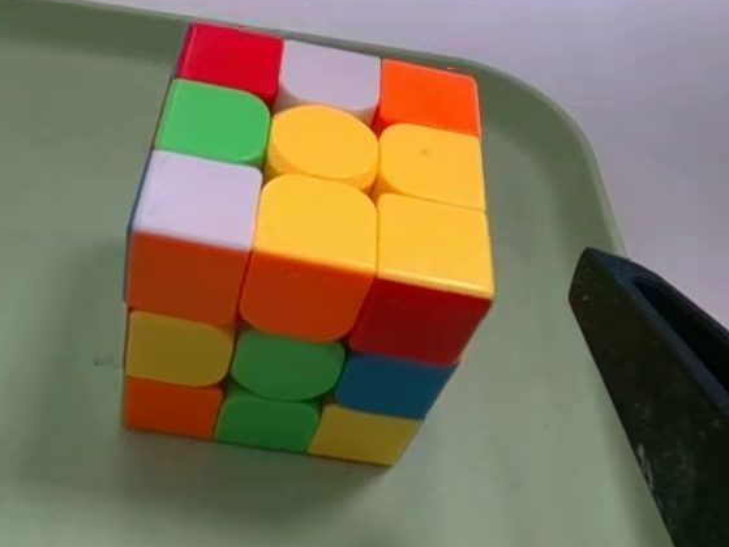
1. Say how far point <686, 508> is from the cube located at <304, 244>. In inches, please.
2.3 inches
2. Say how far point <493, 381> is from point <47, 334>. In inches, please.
3.8 inches
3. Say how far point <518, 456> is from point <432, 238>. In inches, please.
2.6 inches
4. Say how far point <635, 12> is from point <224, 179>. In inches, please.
9.0 inches
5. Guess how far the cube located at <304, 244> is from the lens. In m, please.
Approximately 0.127 meters.
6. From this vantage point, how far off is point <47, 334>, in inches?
Point <47, 334> sits about 6.6 inches away.
